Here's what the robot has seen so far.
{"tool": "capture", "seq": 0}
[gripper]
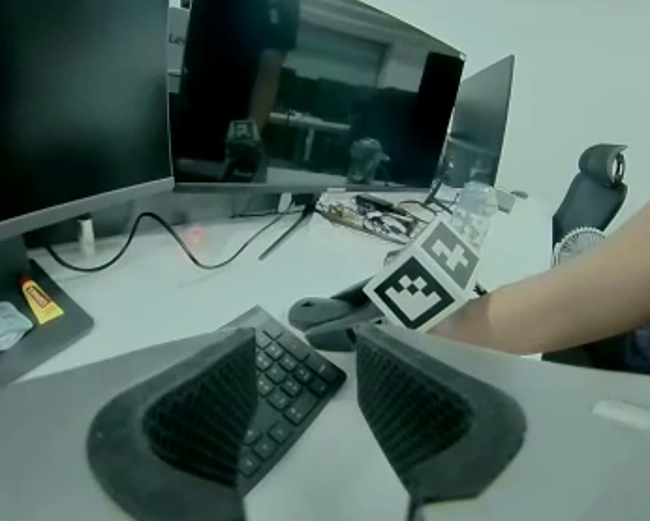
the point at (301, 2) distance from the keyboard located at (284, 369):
49.7 cm
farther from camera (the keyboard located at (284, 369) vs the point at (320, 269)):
the point at (320, 269)
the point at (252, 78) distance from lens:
35.5 cm
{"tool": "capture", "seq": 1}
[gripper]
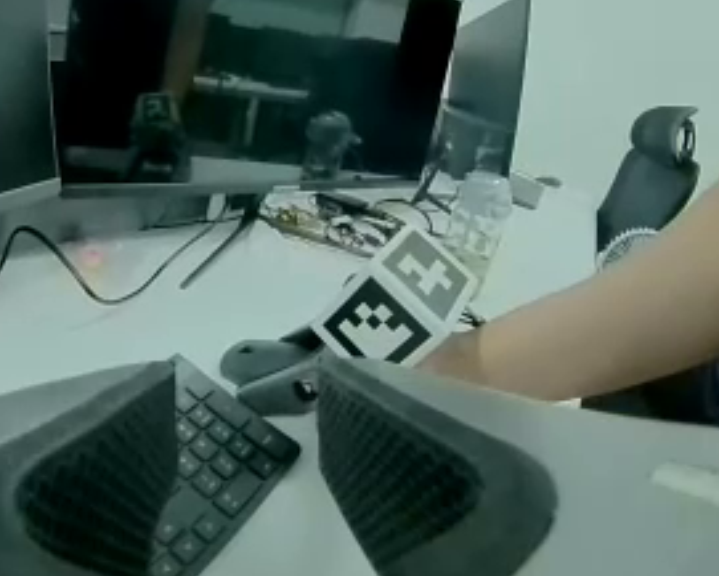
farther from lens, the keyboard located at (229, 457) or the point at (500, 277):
the point at (500, 277)
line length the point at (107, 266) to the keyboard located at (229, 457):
30.9 cm
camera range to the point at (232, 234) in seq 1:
59.3 cm
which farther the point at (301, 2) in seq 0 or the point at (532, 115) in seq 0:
the point at (532, 115) in seq 0
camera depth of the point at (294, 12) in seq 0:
31.9 cm
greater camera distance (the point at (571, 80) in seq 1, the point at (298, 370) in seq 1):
the point at (571, 80) in seq 1
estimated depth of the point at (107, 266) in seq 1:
44.3 cm
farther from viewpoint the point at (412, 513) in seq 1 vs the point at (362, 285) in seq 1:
the point at (362, 285) in seq 1
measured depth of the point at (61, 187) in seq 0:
21.3 cm
